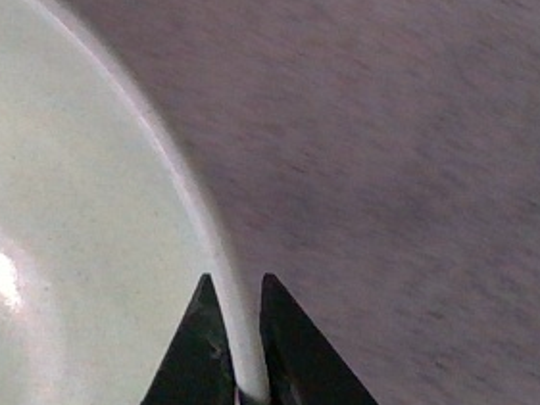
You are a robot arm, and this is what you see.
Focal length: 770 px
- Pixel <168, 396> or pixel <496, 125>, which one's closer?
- Pixel <168, 396>
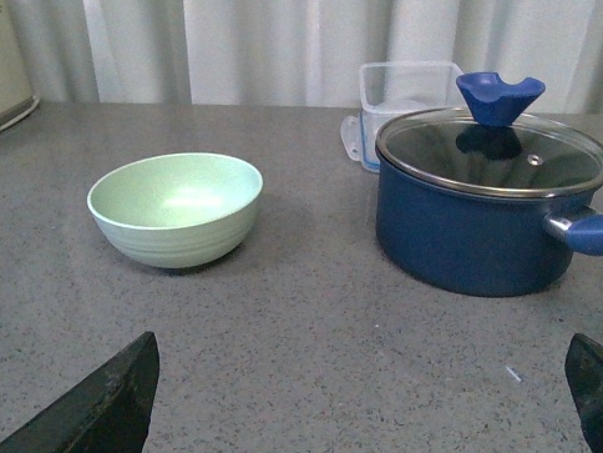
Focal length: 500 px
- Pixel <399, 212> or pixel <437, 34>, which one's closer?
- Pixel <399, 212>
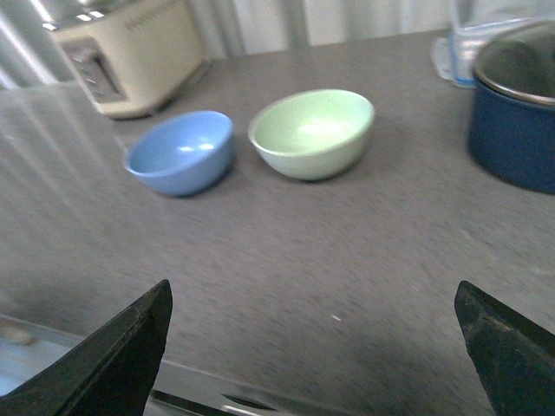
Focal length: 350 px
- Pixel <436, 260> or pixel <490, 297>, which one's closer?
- Pixel <490, 297>
